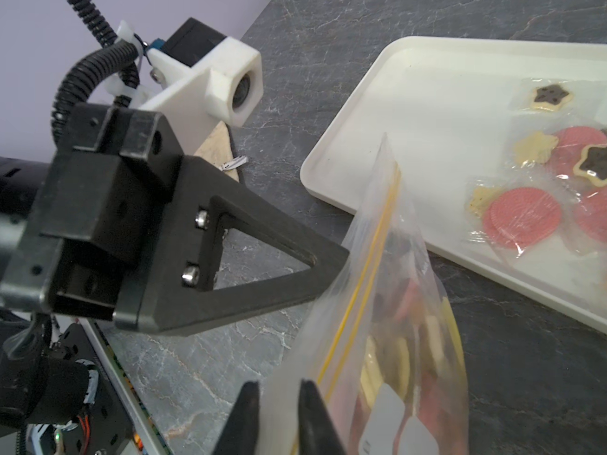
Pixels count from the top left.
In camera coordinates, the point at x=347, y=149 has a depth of 38 cm.
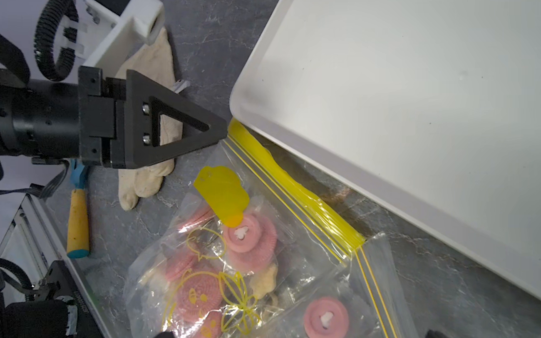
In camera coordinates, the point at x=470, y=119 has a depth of 19 cm.
